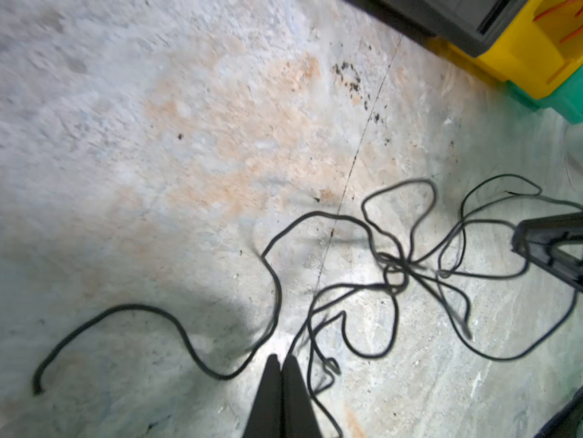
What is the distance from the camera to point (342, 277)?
13.7cm

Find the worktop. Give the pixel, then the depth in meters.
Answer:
(351, 300), 0.140 meters

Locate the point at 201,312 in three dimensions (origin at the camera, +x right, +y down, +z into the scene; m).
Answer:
(-0.036, 0.035, 0.096)

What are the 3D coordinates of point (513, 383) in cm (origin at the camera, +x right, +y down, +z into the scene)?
(22.0, 15.2, 25.3)

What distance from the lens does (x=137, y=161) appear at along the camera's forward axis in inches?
3.42

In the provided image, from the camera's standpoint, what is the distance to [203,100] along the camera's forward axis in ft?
0.331

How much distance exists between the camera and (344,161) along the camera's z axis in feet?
0.467

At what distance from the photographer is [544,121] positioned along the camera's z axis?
0.332 meters

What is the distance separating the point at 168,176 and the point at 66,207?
0.033m

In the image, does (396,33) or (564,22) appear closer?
(396,33)

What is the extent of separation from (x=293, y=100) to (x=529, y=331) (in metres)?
0.345

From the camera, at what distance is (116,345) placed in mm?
80

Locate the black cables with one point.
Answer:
(399, 265)

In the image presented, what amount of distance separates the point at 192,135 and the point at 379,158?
113 millimetres

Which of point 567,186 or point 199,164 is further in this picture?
point 567,186

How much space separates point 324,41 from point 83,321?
162mm

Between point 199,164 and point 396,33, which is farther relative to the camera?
point 396,33

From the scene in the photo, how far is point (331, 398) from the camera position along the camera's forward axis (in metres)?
0.130

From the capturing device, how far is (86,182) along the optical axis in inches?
3.09
